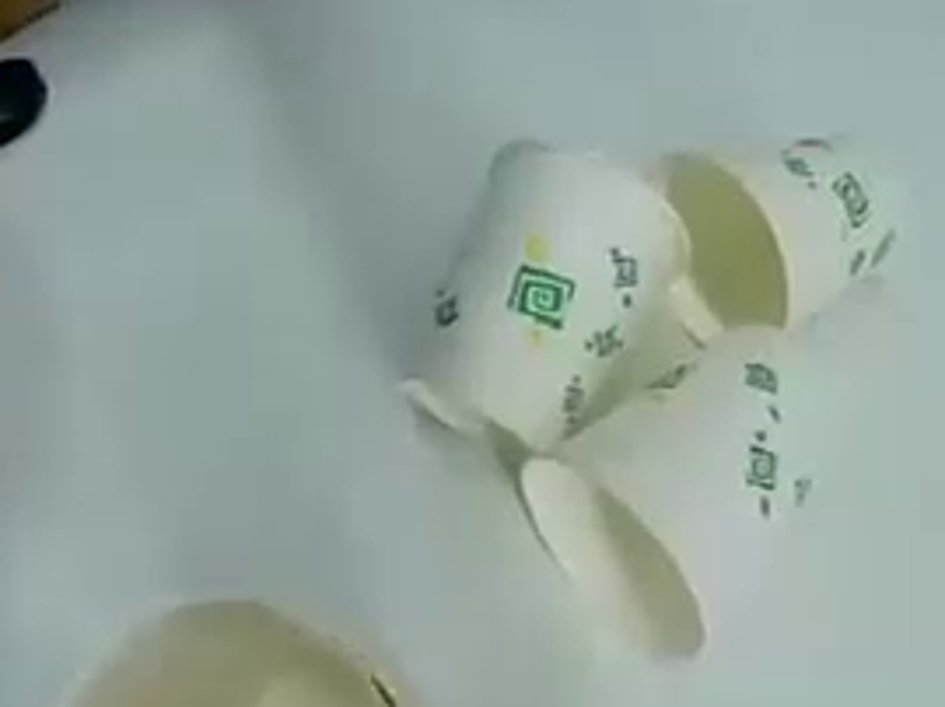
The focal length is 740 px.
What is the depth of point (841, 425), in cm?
23.1
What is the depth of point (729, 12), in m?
0.306
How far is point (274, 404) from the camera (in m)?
0.266
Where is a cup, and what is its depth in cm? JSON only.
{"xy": [575, 253], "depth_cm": 19.8}
